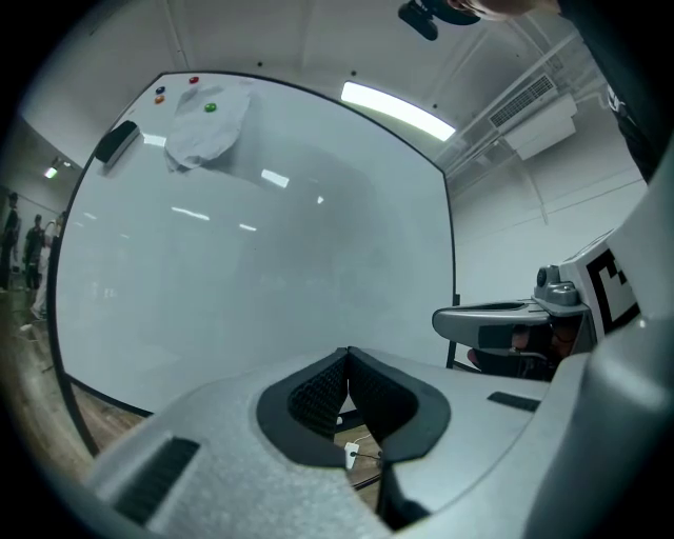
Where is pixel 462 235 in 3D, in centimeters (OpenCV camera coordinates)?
(174.4, -47.4, 191.4)

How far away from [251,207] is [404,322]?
451 mm

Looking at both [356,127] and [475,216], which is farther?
[475,216]

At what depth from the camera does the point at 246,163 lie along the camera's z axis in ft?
0.863

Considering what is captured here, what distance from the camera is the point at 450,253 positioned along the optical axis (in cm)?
54.2

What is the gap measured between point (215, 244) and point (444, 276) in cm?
65.5

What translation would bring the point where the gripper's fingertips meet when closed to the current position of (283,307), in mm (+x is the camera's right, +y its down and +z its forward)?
(-111, 19, 168)

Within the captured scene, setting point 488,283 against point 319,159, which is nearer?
point 319,159

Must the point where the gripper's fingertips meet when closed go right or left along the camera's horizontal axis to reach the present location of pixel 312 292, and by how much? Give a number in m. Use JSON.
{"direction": "left", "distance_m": 0.062}

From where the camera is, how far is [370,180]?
1.300ft

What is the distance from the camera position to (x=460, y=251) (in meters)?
1.930

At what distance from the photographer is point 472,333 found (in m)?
0.108

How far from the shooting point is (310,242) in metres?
0.311

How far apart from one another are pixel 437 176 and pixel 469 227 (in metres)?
1.867

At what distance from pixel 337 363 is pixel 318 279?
23.0cm

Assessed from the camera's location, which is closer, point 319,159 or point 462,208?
point 319,159

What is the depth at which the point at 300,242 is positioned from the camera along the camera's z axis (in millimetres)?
303

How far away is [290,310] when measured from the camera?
0.282 metres

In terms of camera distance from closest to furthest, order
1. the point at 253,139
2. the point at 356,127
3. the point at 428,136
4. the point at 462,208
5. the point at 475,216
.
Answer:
1. the point at 253,139
2. the point at 356,127
3. the point at 428,136
4. the point at 475,216
5. the point at 462,208

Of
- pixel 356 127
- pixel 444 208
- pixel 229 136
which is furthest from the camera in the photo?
pixel 444 208

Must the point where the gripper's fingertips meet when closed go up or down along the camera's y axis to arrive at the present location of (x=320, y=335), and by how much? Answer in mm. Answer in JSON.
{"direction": "down", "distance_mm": 80}

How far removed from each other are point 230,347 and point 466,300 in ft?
7.956

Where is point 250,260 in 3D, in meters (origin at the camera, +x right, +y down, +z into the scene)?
(-0.159, -0.014, 0.259)

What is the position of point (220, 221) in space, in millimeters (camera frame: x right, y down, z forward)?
(-213, -84, 239)

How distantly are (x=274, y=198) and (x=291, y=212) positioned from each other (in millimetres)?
43

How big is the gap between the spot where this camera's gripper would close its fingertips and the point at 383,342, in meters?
0.305

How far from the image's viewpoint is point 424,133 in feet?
4.329
